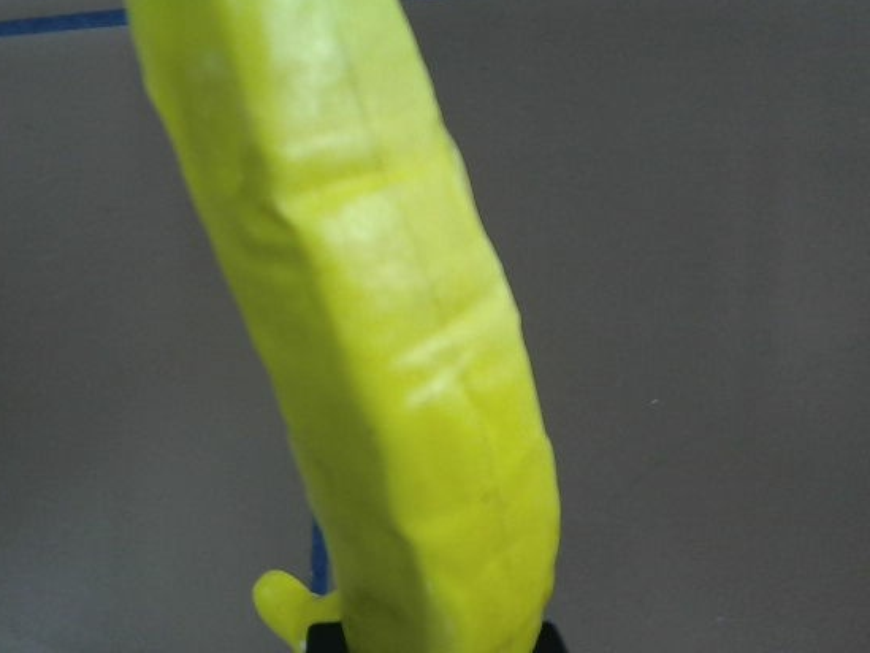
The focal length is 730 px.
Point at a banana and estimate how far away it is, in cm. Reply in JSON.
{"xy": [287, 81], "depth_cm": 10.7}
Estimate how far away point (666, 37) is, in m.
0.326
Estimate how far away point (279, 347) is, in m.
0.116
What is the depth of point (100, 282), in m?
0.445
